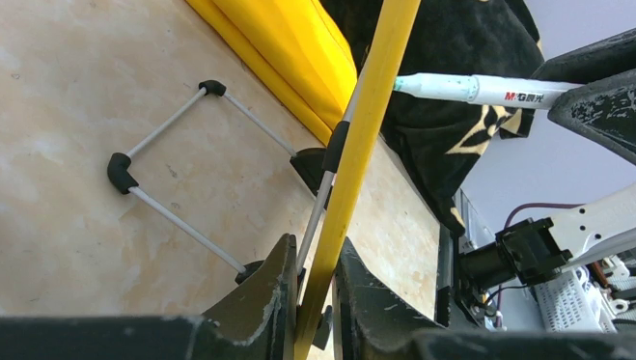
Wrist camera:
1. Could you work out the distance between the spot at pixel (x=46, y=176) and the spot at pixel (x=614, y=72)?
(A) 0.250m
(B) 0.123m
(A)
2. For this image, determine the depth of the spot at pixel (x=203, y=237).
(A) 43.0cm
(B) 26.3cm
(B)
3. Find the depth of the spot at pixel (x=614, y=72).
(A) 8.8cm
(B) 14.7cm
(B)
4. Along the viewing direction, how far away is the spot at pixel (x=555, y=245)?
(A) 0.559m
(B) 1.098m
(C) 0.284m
(A)
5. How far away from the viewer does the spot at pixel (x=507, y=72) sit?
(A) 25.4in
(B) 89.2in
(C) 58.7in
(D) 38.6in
(A)
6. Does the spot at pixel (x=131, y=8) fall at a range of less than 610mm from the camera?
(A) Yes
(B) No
(A)
